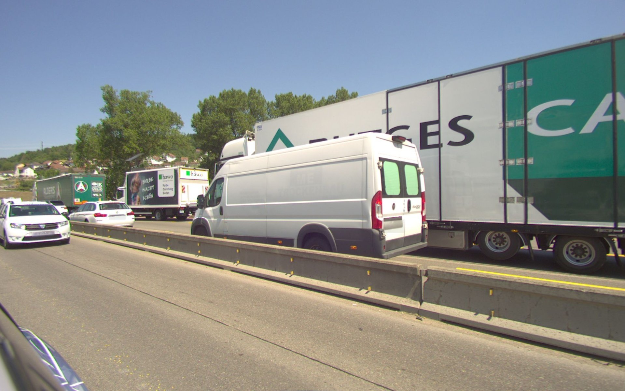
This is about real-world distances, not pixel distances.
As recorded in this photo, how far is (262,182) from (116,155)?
74.5 meters

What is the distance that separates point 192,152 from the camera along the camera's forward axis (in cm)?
6825

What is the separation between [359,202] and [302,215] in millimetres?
1285

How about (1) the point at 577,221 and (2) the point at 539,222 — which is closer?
(1) the point at 577,221

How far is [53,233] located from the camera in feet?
39.9

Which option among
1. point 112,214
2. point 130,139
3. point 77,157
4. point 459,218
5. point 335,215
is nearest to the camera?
point 335,215

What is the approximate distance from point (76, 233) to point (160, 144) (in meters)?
53.2

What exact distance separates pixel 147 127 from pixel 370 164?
64498mm

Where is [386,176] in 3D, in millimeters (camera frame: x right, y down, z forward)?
(1236, -279, 5086)

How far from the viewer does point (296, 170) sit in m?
6.38

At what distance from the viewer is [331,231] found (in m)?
5.68

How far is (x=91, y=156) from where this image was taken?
62834mm

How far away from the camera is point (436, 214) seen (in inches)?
247

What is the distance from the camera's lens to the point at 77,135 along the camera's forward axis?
62.4 meters

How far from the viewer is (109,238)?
1132 centimetres

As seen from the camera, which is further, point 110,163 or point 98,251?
point 110,163

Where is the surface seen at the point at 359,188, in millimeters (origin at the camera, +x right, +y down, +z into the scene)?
(866, -97, 5386)

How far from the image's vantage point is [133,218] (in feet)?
48.6

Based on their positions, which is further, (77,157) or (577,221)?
(77,157)

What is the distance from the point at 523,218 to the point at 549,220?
40 centimetres

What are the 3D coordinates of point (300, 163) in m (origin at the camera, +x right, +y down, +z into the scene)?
(-0.14, -0.58, 6.32)

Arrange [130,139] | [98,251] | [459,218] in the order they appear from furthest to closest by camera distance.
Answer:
[130,139], [98,251], [459,218]

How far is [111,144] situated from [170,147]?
11310mm
